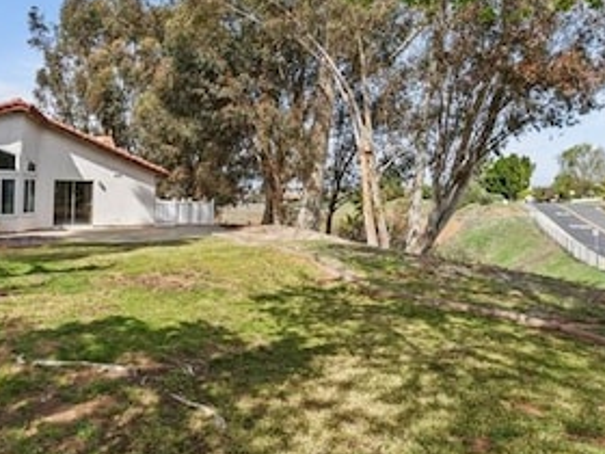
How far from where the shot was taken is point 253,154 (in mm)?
24094

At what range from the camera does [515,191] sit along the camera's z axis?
60451 millimetres

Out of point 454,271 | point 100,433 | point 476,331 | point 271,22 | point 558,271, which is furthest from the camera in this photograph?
point 558,271

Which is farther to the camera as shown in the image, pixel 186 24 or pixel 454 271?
pixel 186 24

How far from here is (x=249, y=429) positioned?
150 inches

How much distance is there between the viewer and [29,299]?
270 inches

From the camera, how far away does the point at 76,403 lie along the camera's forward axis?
152 inches

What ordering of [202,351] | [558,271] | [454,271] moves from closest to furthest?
[202,351] < [454,271] < [558,271]

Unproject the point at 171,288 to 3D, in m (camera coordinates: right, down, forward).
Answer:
(-2.08, 0.91, 8.10)

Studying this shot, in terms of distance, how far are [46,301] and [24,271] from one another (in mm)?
2798

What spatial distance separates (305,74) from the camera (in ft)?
70.7

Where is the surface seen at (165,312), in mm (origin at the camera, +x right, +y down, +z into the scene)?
(-1790, 1050, 6673)

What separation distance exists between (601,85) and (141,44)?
1726 centimetres

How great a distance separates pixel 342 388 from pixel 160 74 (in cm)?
1918

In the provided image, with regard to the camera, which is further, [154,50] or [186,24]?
[154,50]

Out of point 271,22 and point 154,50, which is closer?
point 271,22

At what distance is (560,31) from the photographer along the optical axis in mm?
15334

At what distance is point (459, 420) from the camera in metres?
4.27

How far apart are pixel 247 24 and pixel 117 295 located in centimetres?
1489

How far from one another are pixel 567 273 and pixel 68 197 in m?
25.2

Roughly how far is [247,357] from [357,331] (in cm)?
166

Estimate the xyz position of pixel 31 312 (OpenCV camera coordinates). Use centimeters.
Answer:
(-336, 104, 620)

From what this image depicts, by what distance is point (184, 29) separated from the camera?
1776cm
